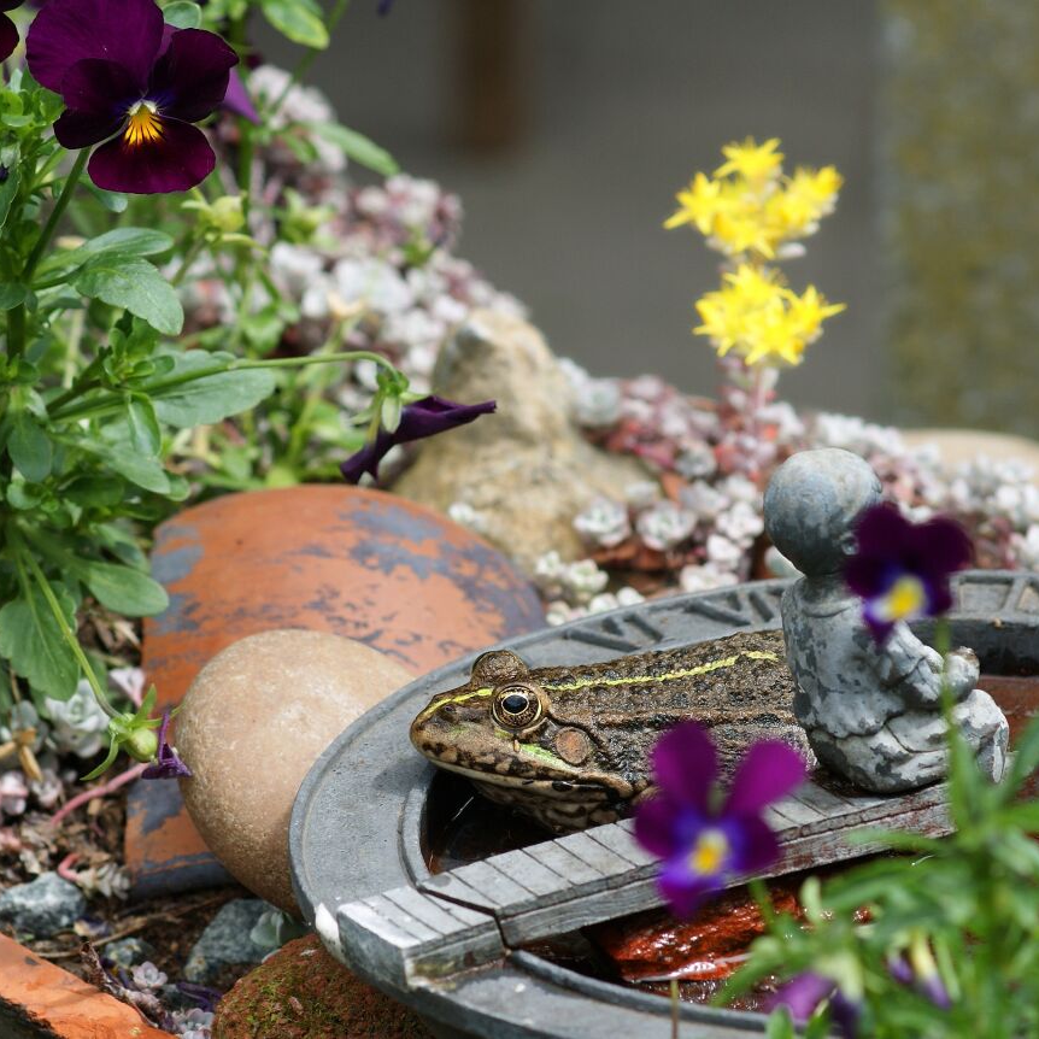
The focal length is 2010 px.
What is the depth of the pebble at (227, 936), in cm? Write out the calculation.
Edges: (267, 902), (200, 984)
Physical size ≈ 11.6 cm
Apparent size = √((267 - 200)² + (984 - 902)²) = 106 px
Depth = focal length · physical size / apparent size = 2010 · 11.6 / 106 = 220.0 cm
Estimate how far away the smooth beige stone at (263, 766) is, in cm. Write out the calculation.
Edges: (353, 640), (234, 878)
Physical size ≈ 28.1 cm
Apparent size = √((353 - 234)² + (878 - 640)²) = 266 px
Depth = focal length · physical size / apparent size = 2010 · 28.1 / 266 = 212.3 cm
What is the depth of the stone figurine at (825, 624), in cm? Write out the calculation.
Edges: (777, 468), (935, 782)
Physical size ≈ 30.1 cm
Apparent size = √((935 - 777)² + (782 - 468)²) = 352 px
Depth = focal length · physical size / apparent size = 2010 · 30.1 / 352 = 171.9 cm
